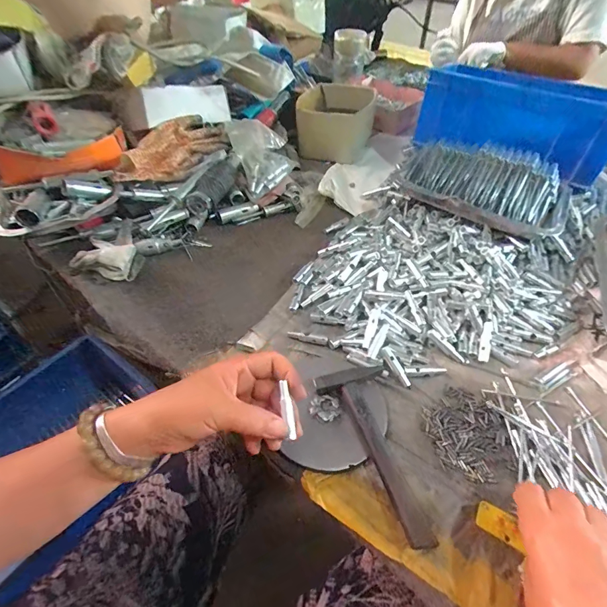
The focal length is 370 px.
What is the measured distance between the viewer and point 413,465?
36.0cm

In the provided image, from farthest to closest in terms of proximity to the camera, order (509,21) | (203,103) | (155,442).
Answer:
1. (509,21)
2. (203,103)
3. (155,442)

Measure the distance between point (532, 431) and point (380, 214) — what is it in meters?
0.386

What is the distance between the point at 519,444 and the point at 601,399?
0.427 feet

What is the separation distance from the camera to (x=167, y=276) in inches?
21.36

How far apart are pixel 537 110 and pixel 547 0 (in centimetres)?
81.7

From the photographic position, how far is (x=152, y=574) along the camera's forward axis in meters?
0.410

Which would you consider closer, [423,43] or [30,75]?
[30,75]

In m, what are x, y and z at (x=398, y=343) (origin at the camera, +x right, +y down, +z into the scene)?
(0.115, 0.049, 0.449)

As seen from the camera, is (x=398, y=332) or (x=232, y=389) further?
(x=398, y=332)

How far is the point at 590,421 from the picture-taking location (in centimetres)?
40.0

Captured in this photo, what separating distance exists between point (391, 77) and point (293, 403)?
109.8 centimetres

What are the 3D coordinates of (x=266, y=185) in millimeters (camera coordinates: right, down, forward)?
(-64, -203, 637)

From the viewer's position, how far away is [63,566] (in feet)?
1.398

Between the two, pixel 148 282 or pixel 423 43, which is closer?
pixel 148 282

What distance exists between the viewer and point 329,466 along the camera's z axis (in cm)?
35.6

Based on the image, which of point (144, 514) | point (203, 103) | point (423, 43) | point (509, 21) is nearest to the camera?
point (144, 514)

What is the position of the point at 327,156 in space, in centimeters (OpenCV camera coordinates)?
(5.2, -31.5, 79.5)

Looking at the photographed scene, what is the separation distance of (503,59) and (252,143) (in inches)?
34.52

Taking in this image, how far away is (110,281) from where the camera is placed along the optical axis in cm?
51.5

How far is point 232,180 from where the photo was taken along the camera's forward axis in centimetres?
61.8

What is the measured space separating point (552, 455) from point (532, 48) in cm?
115.2

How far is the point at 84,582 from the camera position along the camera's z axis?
403 mm
